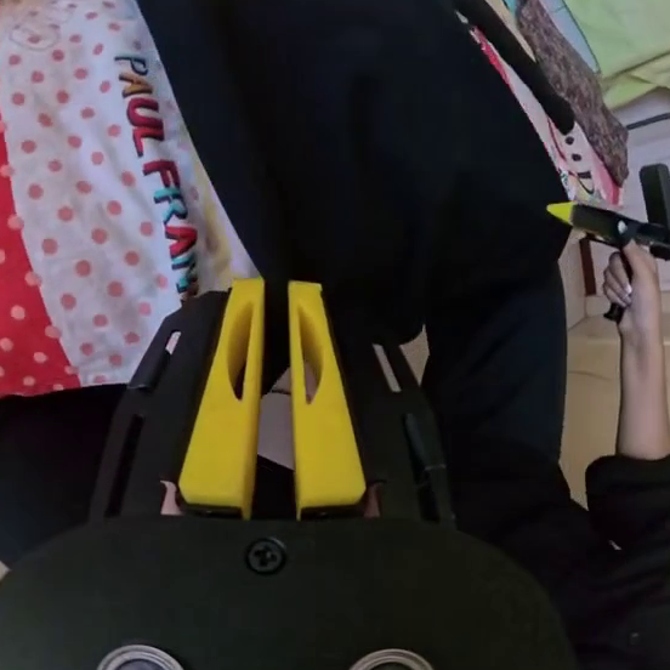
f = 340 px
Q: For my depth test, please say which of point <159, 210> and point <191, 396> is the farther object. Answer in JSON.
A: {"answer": "point <159, 210>"}
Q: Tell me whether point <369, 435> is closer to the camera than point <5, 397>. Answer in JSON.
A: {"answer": true}
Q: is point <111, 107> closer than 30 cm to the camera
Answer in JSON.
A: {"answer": true}
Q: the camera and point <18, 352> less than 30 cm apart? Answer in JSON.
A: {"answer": true}
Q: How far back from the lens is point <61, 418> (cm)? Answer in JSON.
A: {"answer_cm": 16}
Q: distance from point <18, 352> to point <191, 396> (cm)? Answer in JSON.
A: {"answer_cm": 14}
